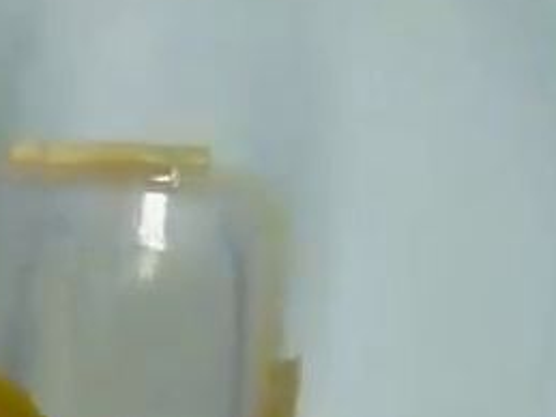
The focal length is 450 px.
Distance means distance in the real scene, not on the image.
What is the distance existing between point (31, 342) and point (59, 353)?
14mm

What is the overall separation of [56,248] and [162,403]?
0.086 metres

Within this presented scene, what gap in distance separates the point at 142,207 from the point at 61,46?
3.87 inches

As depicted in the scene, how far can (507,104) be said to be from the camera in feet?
0.872

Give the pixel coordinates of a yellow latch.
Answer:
[104,157]

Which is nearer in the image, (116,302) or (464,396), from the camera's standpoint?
(116,302)

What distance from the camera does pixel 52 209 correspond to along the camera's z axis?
7.47 inches

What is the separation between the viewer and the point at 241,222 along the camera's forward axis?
20.9 cm

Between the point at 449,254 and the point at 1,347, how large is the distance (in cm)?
22.9

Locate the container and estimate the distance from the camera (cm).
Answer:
[125,351], 18.6 cm

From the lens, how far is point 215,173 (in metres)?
0.211

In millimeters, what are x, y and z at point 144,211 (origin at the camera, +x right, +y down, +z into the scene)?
(-60, 1, 200)

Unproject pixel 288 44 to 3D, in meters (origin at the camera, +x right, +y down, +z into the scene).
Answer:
(0.009, -0.088, 0.234)

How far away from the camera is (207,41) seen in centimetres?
22.4

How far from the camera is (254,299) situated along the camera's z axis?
203 mm

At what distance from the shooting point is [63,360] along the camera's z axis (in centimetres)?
17.8

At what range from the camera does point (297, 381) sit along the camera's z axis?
0.659 ft

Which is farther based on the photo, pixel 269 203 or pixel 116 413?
pixel 269 203

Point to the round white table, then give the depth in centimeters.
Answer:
(447, 50), 26.2 centimeters

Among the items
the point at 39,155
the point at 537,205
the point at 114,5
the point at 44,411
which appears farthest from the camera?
the point at 537,205
